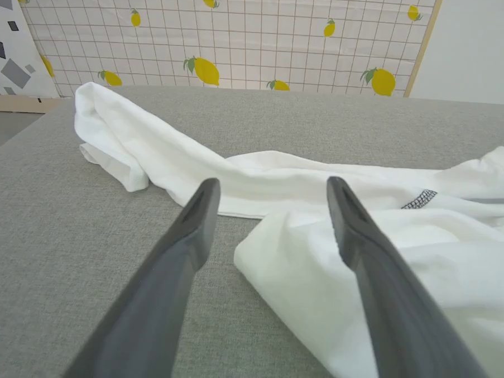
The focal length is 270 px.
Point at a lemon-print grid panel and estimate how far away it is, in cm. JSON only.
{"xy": [241, 32], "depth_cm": 83.8}
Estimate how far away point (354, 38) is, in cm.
82.5
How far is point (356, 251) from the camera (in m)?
0.085
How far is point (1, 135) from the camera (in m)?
0.950
